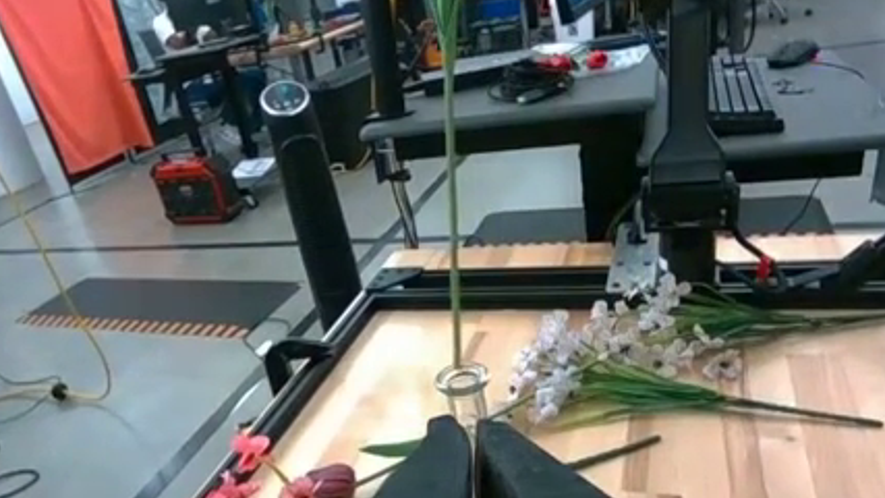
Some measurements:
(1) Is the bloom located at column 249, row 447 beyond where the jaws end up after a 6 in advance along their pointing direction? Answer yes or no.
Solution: yes
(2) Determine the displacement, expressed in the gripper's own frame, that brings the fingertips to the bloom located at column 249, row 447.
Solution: 13.1 cm to the left; 19.7 cm down; 34.4 cm forward
